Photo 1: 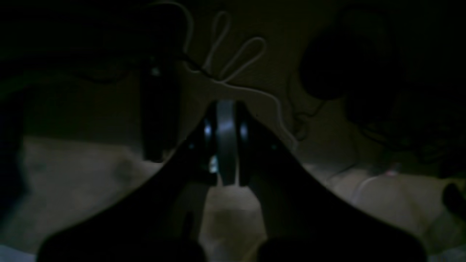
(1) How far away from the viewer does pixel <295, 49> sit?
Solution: 10 inches
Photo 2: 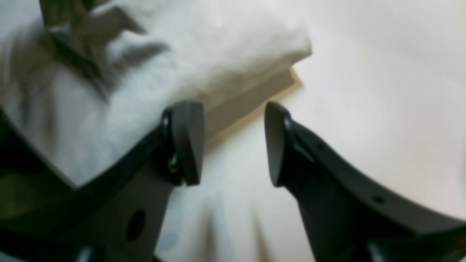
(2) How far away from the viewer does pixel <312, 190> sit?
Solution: 3 inches
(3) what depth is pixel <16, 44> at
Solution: 8 inches
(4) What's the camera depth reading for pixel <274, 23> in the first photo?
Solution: 9 inches
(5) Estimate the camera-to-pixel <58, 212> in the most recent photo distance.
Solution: 2 inches
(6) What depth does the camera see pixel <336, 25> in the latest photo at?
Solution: 9 inches
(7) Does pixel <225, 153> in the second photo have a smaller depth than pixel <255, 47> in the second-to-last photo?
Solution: Yep
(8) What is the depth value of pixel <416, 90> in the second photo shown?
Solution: 9 inches
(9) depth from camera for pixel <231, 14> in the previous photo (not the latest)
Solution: 9 inches
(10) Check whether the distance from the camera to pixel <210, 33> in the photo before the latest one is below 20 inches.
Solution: Yep
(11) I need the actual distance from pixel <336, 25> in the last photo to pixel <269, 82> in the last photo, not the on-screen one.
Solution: 4 inches
